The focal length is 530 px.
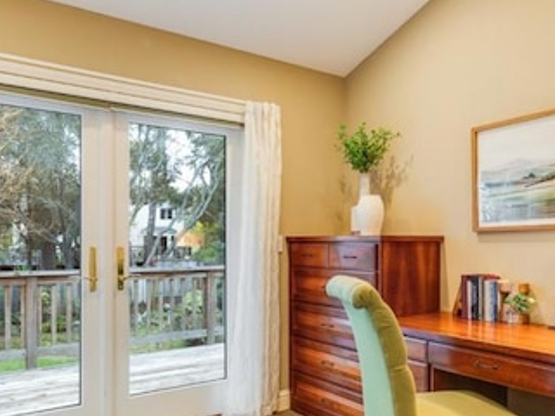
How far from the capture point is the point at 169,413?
336cm

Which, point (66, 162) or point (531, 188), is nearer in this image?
point (531, 188)

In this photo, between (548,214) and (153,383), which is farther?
(153,383)

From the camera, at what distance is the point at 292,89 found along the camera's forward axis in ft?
12.4

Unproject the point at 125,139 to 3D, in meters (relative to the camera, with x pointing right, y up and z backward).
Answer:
(-0.87, 0.40, -3.31)

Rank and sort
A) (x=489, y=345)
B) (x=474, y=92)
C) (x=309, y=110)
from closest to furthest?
(x=489, y=345)
(x=474, y=92)
(x=309, y=110)

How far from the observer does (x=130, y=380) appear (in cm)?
328

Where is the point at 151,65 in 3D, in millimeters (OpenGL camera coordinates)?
(-718, 838, -3322)

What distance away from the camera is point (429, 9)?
327 cm

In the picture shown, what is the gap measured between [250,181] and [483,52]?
5.29 ft

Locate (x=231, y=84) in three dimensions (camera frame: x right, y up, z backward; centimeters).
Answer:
(-28, 80, -357)

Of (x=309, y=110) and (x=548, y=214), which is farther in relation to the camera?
(x=309, y=110)

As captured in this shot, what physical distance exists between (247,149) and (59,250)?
1.24 m

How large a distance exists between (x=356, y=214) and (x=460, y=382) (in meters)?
1.23

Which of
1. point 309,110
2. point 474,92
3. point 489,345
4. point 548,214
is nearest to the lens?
point 489,345

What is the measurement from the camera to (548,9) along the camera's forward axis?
2.57m

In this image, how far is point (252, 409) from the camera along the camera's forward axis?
3.39 metres

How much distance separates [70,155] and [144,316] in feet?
3.39

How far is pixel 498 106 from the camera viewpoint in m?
2.81

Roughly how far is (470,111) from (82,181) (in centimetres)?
226

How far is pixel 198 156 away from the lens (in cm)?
358

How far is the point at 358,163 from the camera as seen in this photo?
11.2ft

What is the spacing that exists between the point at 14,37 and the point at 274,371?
2418 millimetres
